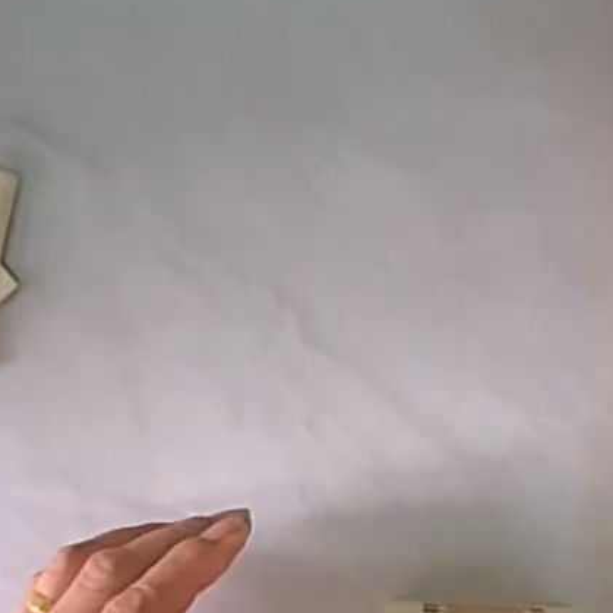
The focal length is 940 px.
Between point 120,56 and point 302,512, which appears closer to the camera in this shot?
point 302,512

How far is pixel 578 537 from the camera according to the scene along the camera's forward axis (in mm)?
336

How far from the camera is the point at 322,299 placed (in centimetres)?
36.7

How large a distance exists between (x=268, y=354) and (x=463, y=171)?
104 mm

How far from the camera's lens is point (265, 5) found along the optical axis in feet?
1.27

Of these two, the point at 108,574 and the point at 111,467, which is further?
the point at 111,467

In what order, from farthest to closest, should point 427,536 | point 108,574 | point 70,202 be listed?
point 70,202, point 427,536, point 108,574

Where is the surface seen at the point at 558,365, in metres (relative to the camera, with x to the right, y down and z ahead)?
(0.095, 0.022, 0.348)

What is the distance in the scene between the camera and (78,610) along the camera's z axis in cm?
28.2

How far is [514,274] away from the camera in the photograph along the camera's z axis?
35.8 cm

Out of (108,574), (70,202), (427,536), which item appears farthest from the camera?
(70,202)

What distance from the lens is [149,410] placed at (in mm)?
364

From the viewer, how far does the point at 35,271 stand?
15.18 inches

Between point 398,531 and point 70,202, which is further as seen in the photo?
point 70,202

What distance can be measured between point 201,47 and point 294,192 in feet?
0.22

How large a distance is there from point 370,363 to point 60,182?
14.4cm

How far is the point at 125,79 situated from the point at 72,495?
0.536 ft

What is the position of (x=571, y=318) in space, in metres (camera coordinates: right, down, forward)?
(0.100, 0.005, 0.351)

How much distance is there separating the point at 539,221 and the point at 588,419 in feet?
0.26

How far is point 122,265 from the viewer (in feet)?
1.25

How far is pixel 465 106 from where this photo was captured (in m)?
0.38

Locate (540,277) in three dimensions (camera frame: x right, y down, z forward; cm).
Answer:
(9.0, -1.1, 35.7)

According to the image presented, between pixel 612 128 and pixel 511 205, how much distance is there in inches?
1.92
